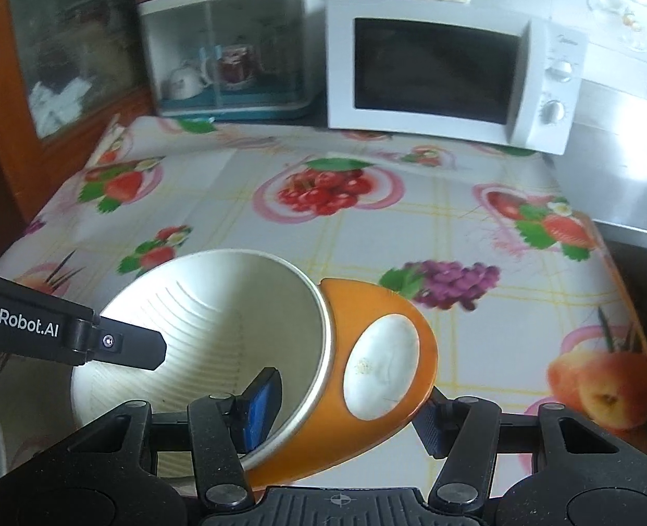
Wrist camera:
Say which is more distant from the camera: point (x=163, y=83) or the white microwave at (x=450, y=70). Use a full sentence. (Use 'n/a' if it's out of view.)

Of the pair point (x=163, y=83) and the white microwave at (x=450, y=70), the one farther out is point (x=163, y=83).

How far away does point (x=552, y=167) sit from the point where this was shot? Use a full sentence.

The photo places point (x=552, y=167) at a depth of 0.571 m.

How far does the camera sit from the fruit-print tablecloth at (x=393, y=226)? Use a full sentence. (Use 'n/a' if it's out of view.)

The camera depth at the fruit-print tablecloth at (x=393, y=226) is 0.419 m.

